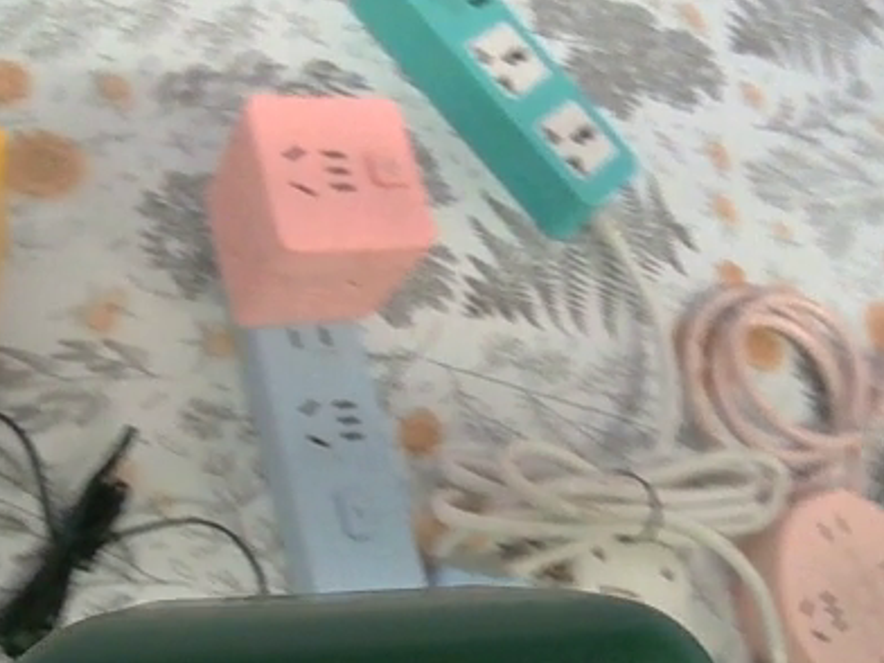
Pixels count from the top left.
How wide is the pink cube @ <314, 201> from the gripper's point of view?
7.9cm
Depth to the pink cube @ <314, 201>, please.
32.3cm
